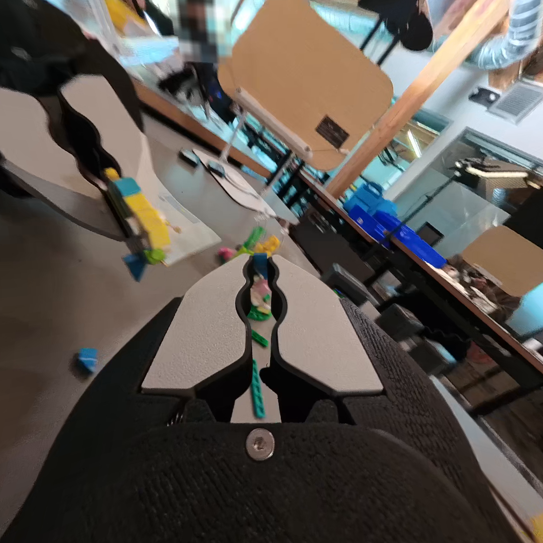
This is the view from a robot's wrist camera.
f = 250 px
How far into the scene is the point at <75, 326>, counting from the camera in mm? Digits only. 144
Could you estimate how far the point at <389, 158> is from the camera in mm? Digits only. 4025
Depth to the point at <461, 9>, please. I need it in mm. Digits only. 2337
